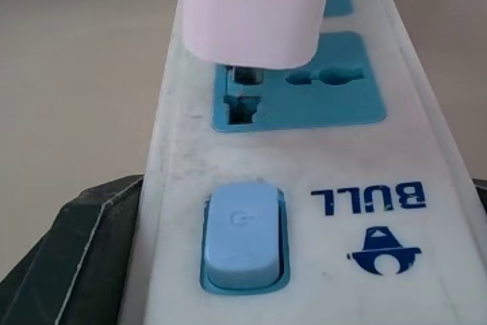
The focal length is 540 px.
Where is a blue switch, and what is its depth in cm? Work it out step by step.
Location: (242, 251)
Endpoints: (204, 236), (282, 236)
Apparent span = 282 - 204 = 78 px
Real span ≈ 1.1 cm
Distance = focal length * real span / apparent span = 540 * 1.1 / 78 = 7.6 cm
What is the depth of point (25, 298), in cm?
6.2
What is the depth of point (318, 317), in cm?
6.8
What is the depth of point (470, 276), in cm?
7.0
